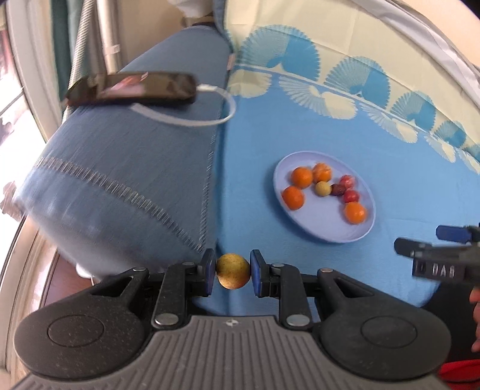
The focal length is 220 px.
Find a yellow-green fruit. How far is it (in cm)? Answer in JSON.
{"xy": [232, 267], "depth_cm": 13.1}
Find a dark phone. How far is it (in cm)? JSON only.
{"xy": [159, 88], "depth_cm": 23.0}
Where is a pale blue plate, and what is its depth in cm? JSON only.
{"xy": [320, 217], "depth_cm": 35.6}
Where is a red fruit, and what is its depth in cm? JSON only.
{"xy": [350, 195], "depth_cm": 36.8}
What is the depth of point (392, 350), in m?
0.04
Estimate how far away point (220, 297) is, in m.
0.26
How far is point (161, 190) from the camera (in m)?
0.19
